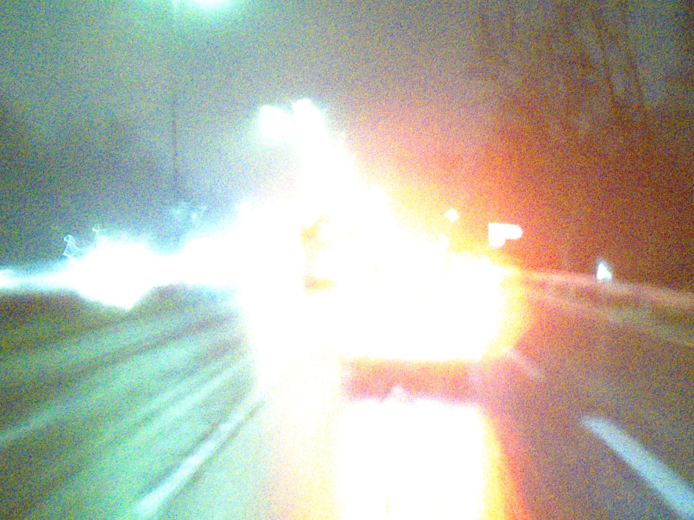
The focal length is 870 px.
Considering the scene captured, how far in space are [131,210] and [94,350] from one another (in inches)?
577

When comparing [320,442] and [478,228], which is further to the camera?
[478,228]

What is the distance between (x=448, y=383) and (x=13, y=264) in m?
32.7

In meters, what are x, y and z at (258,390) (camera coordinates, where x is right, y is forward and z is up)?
(-0.96, 9.60, -1.36)

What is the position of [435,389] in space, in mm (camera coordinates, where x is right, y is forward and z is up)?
(993, 9712, -1388)

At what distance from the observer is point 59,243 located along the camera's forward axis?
5508 cm

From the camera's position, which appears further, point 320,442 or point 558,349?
point 558,349

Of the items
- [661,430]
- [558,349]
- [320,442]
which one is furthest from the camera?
[558,349]

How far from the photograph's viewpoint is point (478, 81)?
35798 mm

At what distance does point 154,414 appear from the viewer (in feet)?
26.7

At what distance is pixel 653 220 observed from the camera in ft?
119

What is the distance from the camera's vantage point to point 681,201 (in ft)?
104

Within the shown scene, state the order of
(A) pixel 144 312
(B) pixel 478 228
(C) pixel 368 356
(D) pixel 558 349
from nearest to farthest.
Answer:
(C) pixel 368 356 < (D) pixel 558 349 < (A) pixel 144 312 < (B) pixel 478 228

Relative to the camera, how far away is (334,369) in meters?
11.3

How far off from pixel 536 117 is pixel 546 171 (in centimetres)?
339

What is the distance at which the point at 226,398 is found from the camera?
30.7ft

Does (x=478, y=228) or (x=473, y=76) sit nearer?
(x=473, y=76)

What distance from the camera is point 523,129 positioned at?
1247 inches

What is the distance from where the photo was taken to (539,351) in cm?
1321

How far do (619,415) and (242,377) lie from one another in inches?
183

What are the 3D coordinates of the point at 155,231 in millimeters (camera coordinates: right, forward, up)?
(-5886, 27345, 846)

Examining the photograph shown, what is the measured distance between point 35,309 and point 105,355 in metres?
3.70

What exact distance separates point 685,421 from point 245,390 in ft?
14.9
